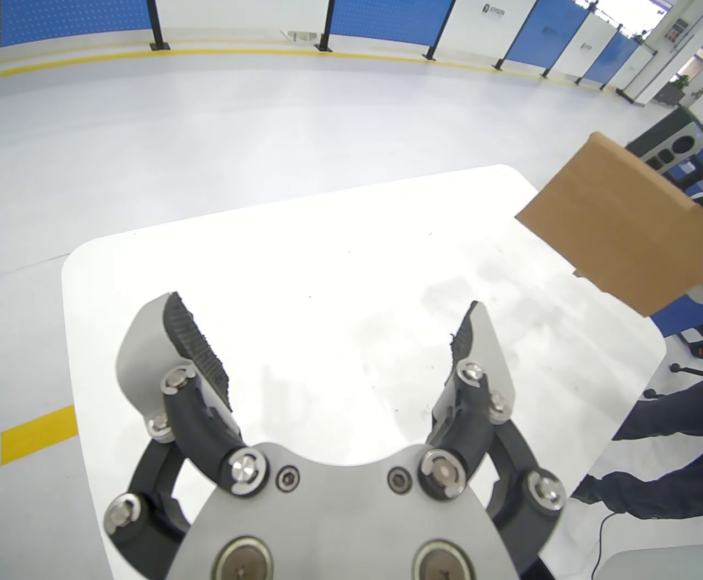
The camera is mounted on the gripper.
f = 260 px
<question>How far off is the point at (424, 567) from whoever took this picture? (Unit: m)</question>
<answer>0.046 m</answer>
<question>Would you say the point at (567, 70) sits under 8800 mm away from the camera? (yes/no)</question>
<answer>yes</answer>
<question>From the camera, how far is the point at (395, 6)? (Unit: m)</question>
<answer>2.277 m</answer>
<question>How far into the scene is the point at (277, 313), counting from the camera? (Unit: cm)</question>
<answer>35.4 cm</answer>
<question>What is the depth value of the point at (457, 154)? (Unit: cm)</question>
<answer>197.0 cm</answer>
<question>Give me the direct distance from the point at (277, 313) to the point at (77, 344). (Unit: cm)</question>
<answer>22.6 cm</answer>
